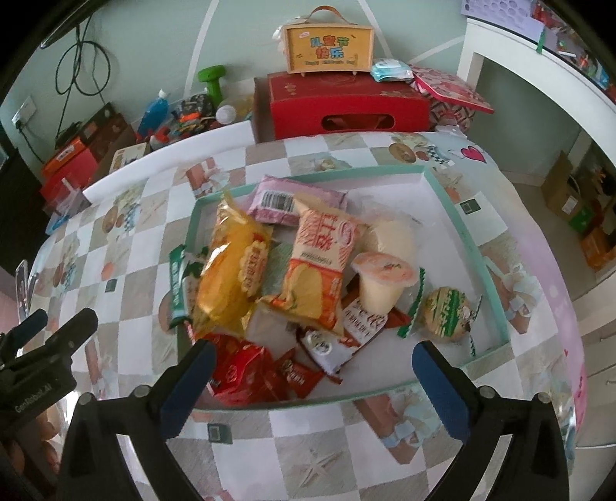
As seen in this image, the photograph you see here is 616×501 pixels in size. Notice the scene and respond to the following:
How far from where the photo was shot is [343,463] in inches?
5.87

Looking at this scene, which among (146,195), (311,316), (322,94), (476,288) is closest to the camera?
(311,316)

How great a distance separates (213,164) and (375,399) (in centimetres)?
36.4

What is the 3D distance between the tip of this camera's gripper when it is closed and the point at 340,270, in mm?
50

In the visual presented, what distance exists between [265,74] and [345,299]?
0.621 m

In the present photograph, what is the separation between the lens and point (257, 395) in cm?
15.3

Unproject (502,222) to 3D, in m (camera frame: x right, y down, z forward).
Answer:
(0.225, -0.059, 0.210)

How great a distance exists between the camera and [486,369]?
0.550 ft

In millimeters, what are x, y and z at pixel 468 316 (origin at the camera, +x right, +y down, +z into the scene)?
(137, 39, 173)

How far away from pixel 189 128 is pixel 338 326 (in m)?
0.536

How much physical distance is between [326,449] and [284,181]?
0.824 feet

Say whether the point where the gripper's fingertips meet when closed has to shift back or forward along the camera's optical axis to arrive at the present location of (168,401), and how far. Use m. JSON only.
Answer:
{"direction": "back", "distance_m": 0.069}

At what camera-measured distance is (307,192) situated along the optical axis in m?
0.224

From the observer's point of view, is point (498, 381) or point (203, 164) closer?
point (498, 381)

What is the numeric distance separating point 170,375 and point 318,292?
104mm

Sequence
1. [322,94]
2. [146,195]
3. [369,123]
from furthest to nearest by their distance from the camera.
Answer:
1. [369,123]
2. [322,94]
3. [146,195]

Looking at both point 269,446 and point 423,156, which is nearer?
point 269,446

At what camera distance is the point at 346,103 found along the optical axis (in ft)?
1.175

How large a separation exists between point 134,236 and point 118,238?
0.134 ft

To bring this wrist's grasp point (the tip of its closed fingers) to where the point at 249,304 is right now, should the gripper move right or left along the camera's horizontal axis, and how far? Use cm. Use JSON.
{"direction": "left", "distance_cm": 4.7}

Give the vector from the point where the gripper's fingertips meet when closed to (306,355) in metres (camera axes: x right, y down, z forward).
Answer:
(-0.006, 0.032, 0.055)

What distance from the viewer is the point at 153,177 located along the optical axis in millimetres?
316

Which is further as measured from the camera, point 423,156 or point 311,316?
point 423,156

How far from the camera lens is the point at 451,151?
1.015 feet

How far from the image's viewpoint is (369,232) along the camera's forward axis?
0.187 m

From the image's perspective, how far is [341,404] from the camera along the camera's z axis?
17.5 cm

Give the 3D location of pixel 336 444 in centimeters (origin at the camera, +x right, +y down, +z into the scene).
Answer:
(2.0, 14.3, 15.8)
